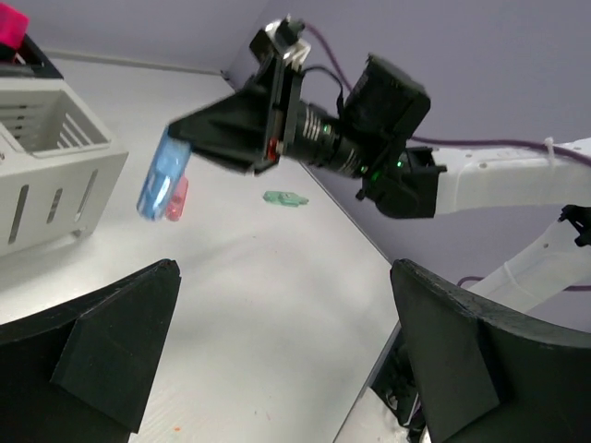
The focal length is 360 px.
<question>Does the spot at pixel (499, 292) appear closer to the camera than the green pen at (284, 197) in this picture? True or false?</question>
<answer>true</answer>
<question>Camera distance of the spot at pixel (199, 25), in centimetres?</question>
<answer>It's 77.0 cm away.</answer>
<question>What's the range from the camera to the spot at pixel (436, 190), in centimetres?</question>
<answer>It's about 37.4 cm away.</answer>
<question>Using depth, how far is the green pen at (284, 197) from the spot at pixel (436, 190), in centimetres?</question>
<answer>About 37.2 cm.</answer>
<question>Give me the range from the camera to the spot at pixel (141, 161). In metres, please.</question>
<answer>0.538 m.</answer>
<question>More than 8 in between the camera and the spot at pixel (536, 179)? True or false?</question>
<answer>true</answer>
